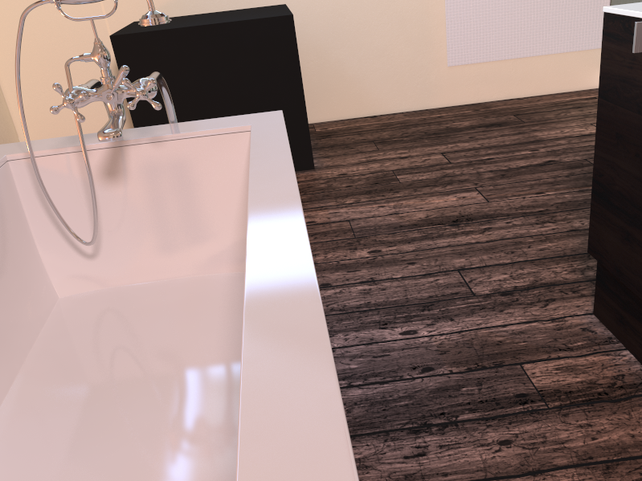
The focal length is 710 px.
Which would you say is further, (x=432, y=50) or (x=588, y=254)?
(x=432, y=50)

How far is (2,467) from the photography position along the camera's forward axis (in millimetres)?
1238

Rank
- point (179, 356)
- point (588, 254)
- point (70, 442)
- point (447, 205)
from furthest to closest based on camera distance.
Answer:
point (447, 205) → point (588, 254) → point (179, 356) → point (70, 442)

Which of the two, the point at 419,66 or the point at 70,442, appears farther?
the point at 419,66

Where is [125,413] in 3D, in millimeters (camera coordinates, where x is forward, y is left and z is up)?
(1348, 373, -331)

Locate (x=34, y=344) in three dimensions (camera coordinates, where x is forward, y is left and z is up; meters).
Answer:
(1.65, 0.66, -0.24)

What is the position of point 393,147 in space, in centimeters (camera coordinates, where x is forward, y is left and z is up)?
(404, -41, 52)

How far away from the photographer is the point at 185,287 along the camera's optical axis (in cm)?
186

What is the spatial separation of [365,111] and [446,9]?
814 mm

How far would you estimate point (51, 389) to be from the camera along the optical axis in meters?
1.46

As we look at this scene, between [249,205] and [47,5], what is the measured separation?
12.3ft

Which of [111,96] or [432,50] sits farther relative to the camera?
[432,50]

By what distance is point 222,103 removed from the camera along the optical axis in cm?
362

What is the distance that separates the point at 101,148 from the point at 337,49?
305 centimetres

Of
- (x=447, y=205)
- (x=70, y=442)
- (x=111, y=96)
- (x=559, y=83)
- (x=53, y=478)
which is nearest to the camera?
(x=53, y=478)

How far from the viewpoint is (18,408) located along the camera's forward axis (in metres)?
1.41

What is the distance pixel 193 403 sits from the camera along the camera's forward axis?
1.35 meters

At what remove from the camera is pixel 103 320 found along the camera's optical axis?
1724 mm

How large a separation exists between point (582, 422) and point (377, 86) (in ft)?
11.4

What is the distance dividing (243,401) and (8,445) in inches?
32.0

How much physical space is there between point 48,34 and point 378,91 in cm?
210

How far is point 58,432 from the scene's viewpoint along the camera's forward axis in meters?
1.32

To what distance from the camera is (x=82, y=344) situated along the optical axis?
163cm
